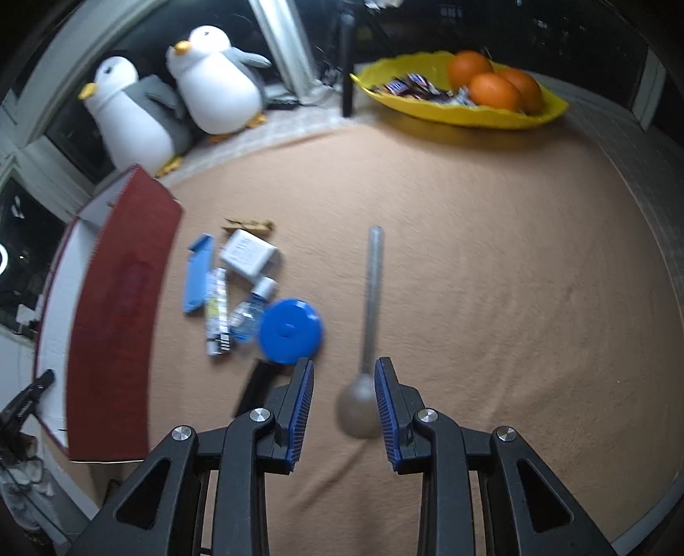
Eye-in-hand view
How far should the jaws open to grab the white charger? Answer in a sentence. It measures about 36 mm.
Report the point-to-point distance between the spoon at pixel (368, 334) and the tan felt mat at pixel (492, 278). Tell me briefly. roughly 108 mm
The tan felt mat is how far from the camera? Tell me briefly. Depth: 185 mm.
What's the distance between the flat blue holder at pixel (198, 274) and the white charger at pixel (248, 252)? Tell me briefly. Looks like 70 mm.
